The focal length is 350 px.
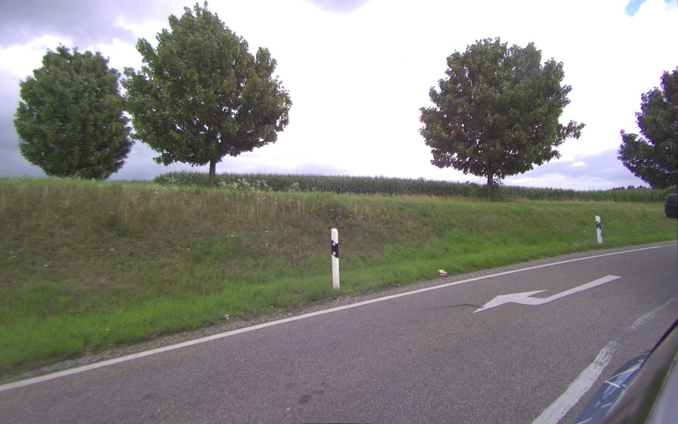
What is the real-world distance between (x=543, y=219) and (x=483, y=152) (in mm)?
8456

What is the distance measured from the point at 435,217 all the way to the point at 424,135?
13204mm

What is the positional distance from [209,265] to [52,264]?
2.55m

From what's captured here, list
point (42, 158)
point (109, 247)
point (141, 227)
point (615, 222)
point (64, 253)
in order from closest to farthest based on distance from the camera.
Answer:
point (64, 253)
point (109, 247)
point (141, 227)
point (615, 222)
point (42, 158)

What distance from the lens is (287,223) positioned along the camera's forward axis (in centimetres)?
935

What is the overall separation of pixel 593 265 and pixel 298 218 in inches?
290

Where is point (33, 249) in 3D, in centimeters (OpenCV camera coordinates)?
(-526, 71, 613)

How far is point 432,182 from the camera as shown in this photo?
34604 millimetres

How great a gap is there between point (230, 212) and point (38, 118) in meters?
32.1

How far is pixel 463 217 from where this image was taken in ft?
42.9

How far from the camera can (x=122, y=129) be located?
30.9m

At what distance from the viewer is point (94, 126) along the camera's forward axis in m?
29.2

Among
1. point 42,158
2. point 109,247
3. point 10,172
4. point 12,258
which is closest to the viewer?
point 12,258

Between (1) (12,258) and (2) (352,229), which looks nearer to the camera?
(1) (12,258)

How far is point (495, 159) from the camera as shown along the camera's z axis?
23508mm

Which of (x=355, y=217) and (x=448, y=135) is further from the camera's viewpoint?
(x=448, y=135)

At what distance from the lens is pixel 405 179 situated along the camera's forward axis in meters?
35.1

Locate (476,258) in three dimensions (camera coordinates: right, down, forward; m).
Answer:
(3.50, 1.18, 8.60)

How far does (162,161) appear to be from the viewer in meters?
17.8

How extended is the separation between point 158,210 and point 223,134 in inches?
427

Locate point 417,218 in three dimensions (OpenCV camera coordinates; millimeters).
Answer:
(2847, 337, 12076)

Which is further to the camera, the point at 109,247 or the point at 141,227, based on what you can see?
the point at 141,227

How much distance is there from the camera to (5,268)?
18.6 ft
